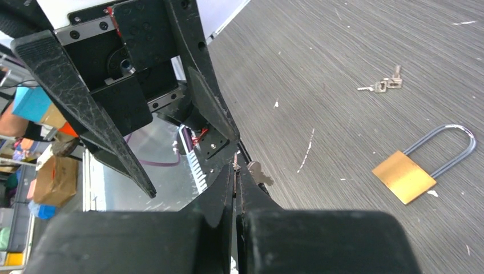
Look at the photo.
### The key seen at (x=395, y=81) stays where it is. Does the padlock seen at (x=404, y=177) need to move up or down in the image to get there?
up

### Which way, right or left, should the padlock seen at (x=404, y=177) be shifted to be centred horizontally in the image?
left

